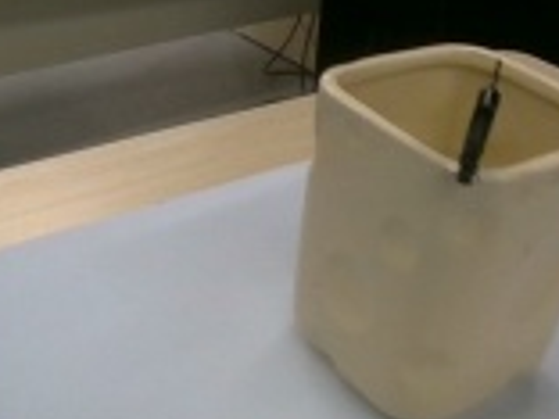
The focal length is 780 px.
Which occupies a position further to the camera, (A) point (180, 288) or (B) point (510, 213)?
(A) point (180, 288)

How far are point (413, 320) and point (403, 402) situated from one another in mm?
37

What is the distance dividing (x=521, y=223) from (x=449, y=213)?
23 mm

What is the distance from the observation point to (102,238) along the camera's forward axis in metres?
0.356

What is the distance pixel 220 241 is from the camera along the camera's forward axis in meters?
0.363

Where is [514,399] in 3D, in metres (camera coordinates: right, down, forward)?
(0.090, 0.073, 0.294)

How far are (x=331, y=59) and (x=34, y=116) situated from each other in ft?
2.369

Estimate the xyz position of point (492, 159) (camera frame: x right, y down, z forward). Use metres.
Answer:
(0.082, -0.019, 0.302)

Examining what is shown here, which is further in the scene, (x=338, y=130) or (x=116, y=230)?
(x=116, y=230)

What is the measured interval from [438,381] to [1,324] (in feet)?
0.555

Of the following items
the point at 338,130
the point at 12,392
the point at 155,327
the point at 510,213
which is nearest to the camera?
the point at 510,213

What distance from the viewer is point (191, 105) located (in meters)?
1.933

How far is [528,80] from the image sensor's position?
0.279 meters

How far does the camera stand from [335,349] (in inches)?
11.20

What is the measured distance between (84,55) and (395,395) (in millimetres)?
1420

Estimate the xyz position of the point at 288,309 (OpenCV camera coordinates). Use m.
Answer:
(0.004, 0.043, 0.325)

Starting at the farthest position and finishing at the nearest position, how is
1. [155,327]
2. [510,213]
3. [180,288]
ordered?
[180,288] > [155,327] > [510,213]

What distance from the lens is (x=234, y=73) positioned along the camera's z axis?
2.115m

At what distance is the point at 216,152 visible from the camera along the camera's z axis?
476mm

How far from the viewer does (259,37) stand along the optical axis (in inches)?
86.66

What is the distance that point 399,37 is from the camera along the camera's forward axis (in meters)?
1.484

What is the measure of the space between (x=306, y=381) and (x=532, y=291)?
0.090 metres

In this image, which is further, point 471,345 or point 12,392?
point 12,392
